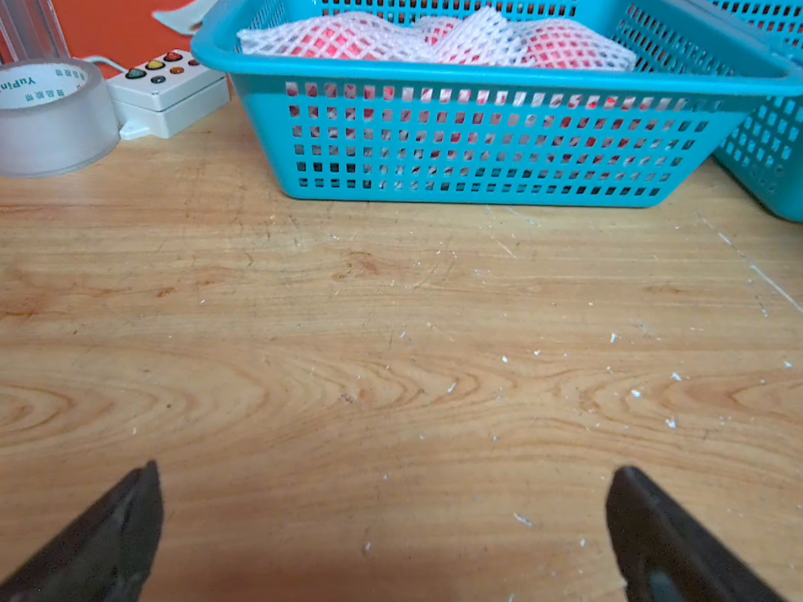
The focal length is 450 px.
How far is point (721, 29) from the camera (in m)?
0.310
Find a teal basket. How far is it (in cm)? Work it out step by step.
Position in the image: (364, 128)
Endpoints: (226, 72), (762, 101)
Span in pixels = sqrt((762 - 226)**2 + (101 - 72)**2) = 537 px
True span ~ 29.3 cm
Distance = focal length * true span / span in pixels = 450 * 29.3 / 537 = 24.6 cm
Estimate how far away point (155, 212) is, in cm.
30.3
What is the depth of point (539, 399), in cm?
21.5
